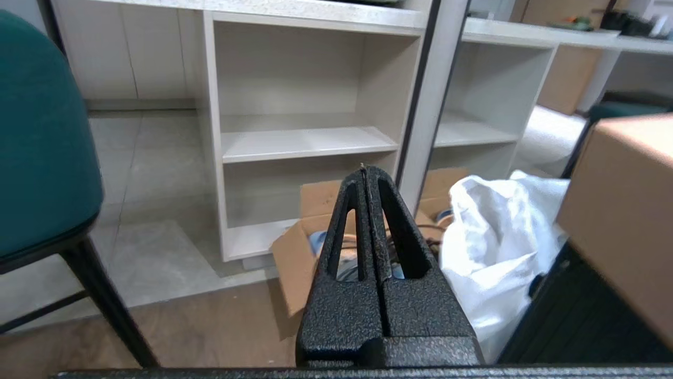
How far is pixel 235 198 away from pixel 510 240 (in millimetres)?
994

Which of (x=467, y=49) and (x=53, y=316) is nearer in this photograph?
(x=53, y=316)

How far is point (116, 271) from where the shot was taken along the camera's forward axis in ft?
3.571

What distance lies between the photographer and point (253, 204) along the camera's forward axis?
1.295 metres

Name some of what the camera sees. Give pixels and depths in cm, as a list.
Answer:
- white shelves [305, 141]: 101.4 cm

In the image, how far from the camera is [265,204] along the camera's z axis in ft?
4.281

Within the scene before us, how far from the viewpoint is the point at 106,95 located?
2202 millimetres

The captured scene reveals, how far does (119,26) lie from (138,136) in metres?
0.701

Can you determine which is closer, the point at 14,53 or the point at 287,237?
the point at 14,53

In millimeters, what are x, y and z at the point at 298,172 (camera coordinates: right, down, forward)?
(-158, -72, 1392)

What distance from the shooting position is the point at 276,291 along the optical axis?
3.571ft

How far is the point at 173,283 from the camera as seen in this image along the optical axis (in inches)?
42.46

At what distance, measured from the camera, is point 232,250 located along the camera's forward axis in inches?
41.78

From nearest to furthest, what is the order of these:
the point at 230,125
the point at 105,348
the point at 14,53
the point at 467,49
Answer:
the point at 14,53 < the point at 105,348 < the point at 230,125 < the point at 467,49

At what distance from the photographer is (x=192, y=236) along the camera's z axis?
4.210 feet

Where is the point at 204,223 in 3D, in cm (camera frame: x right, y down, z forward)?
(-53.4, 13.4, 135.2)

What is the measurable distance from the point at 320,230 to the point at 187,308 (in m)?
0.468

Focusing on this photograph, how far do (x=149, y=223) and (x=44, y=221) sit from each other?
38.32 inches
